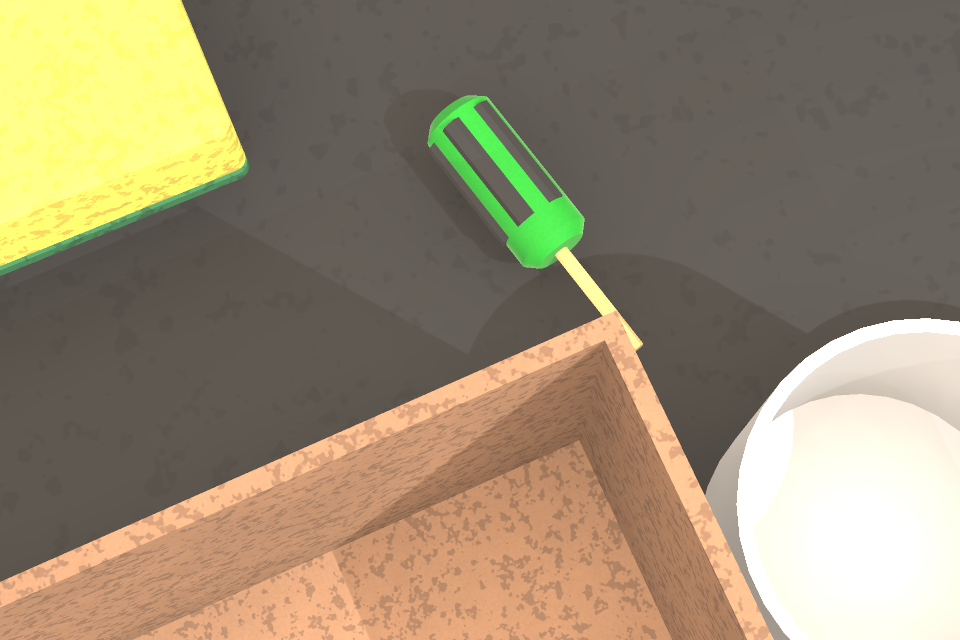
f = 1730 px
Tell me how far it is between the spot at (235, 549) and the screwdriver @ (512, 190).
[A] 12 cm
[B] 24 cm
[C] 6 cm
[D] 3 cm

[A] 12 cm

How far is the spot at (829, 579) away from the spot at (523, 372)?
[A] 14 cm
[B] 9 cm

[A] 14 cm

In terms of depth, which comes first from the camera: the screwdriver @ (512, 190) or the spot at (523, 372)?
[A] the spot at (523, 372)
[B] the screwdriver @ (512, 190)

[A] the spot at (523, 372)

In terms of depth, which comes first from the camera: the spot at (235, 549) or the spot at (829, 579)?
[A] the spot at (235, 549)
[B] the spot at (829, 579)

[A] the spot at (235, 549)

